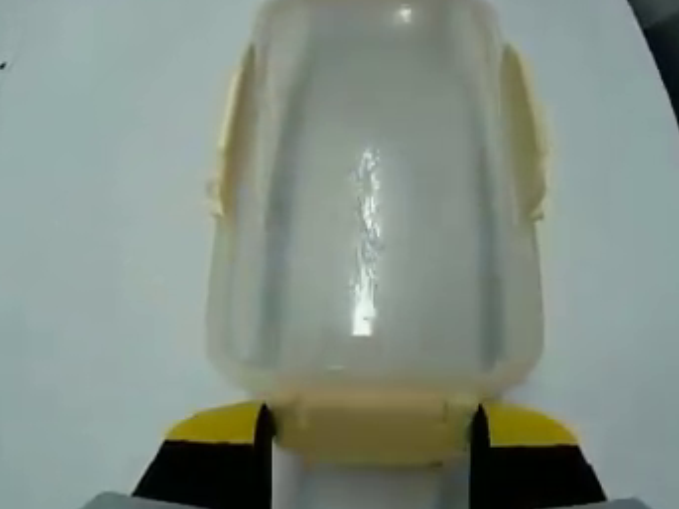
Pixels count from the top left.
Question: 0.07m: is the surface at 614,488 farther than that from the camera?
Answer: Yep.

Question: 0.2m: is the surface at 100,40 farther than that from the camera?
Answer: Yep.

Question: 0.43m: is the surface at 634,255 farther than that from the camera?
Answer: Nope.

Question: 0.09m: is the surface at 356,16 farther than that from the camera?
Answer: Yep.

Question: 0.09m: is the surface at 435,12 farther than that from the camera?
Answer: Yep.

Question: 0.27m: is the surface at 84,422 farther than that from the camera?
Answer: Nope.

